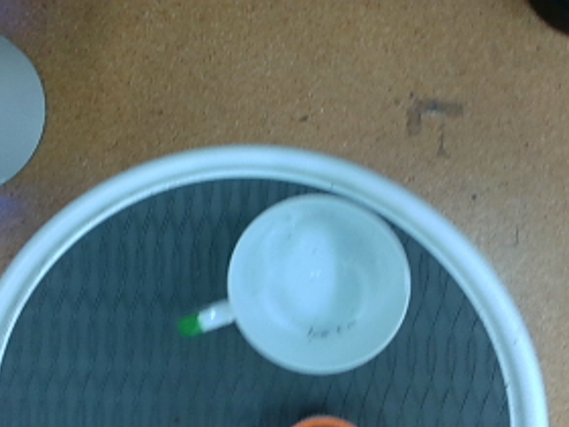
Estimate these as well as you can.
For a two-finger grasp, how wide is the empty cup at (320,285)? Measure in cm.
Just about 7.2 centimeters.
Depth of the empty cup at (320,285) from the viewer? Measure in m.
That's 0.317 meters.
